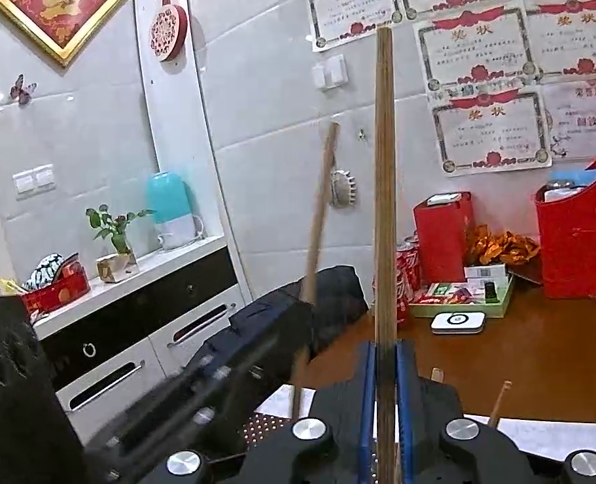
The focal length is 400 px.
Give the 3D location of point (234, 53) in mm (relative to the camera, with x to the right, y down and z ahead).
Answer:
(-236, -621, 1242)

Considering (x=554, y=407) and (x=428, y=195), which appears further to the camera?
(x=428, y=195)

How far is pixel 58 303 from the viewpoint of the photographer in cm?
103.5

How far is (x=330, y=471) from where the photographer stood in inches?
2.76

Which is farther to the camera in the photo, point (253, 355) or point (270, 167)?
point (270, 167)

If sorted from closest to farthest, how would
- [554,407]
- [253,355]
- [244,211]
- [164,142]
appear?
1. [253,355]
2. [554,407]
3. [244,211]
4. [164,142]

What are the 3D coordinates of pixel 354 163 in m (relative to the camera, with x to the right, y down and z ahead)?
(0.151, -0.216, 1.091)

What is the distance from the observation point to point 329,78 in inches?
41.53

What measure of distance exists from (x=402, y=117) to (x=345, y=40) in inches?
10.61

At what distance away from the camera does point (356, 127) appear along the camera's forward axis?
1.053 metres

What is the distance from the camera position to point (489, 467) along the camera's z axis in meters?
0.060

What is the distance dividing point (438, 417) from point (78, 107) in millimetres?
1643

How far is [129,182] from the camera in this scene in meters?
1.513

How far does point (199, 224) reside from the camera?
1538 millimetres

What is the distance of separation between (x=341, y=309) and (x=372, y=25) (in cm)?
71.7

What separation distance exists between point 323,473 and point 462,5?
0.998 meters

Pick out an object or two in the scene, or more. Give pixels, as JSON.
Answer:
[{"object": "darker chopstick", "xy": [383, 188]}]

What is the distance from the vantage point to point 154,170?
1.609 metres
